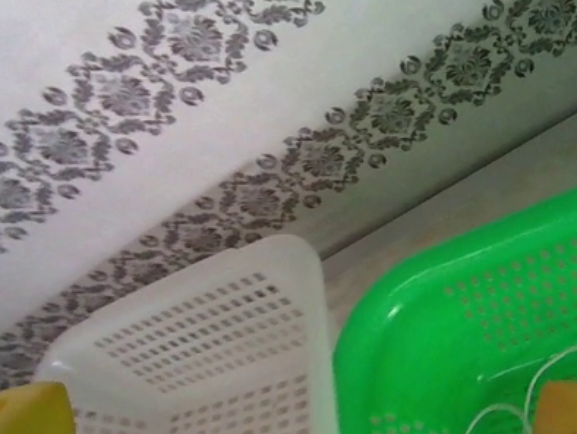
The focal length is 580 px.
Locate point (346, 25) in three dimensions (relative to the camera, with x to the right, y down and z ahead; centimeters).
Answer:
(3.5, -11.5, 34.1)

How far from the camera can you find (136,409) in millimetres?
468

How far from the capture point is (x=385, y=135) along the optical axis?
410mm

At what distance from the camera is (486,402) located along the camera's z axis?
32.6 cm

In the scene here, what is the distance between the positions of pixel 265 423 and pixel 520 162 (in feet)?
0.86

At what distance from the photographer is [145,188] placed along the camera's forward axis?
41.4 cm

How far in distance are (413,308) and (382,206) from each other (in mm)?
175

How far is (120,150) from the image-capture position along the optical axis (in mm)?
386

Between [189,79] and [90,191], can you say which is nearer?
[189,79]

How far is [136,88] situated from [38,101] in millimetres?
59

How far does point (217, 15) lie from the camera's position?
1.063 ft

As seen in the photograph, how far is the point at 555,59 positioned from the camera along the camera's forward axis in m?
0.38

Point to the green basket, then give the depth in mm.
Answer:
(419, 318), 300 mm

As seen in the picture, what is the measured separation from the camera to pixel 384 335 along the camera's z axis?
0.30 metres

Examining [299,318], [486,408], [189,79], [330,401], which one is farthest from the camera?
[299,318]

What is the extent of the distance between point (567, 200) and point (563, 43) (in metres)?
0.17

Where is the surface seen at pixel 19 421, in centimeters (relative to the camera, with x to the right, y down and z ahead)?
(-3.6, 2.8, 7.9)

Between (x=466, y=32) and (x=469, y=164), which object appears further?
(x=469, y=164)
